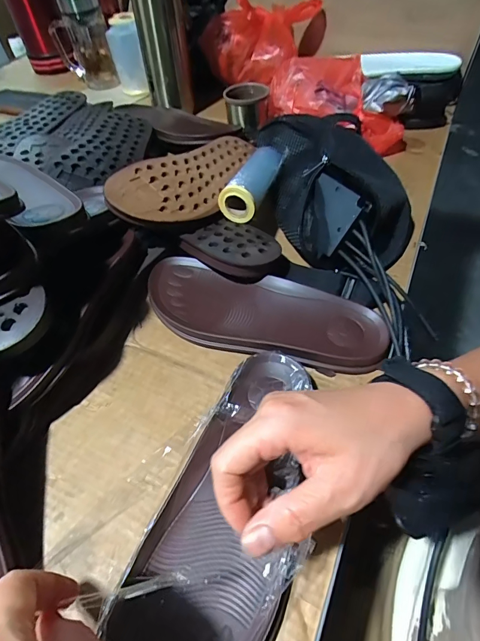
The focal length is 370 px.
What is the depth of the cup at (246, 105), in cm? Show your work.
Endpoints: (246, 82), (246, 134)
Actual size ≈ 8.3 cm
Size in the image = 134 - 82 = 52 px
Depth = focal length × actual size / size in the image = 370 × 8.3 / 52 = 59.1 cm
